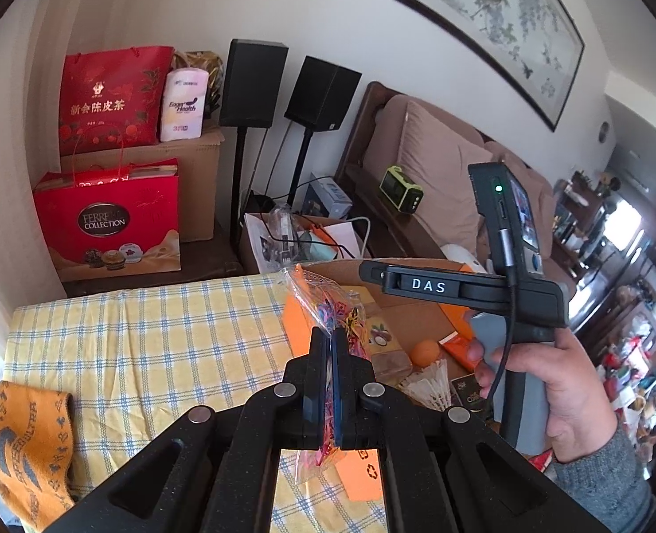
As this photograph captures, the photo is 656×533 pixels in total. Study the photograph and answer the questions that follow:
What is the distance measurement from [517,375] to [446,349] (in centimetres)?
24.1

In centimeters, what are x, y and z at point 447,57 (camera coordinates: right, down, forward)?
(53.1, -92.5, 86.5)

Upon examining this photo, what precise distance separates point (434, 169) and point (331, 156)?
407 mm

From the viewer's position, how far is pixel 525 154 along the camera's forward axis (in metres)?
1.451

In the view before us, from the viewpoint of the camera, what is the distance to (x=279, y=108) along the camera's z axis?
32.06 inches

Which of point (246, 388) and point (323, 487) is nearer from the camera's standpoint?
point (323, 487)

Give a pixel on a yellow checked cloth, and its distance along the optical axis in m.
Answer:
(152, 335), 0.265 m

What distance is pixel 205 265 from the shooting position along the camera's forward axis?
1.986 ft

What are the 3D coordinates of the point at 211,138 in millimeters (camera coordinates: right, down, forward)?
(-259, -285, 524)

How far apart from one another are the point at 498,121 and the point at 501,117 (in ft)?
0.118

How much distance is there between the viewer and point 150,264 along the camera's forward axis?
514 mm

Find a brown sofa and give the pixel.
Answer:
(441,166)

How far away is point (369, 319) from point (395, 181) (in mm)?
577

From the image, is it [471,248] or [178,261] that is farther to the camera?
[471,248]

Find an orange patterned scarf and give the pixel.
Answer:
[23,450]

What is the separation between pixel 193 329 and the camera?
0.292 m

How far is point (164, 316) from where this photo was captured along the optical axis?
0.944ft

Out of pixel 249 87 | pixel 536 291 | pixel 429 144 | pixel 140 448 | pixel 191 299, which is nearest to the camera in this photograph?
pixel 536 291

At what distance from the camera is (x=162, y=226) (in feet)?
1.553

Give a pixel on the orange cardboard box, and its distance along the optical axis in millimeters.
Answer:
[298,321], 286 millimeters

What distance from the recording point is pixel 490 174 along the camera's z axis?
15.3 centimetres
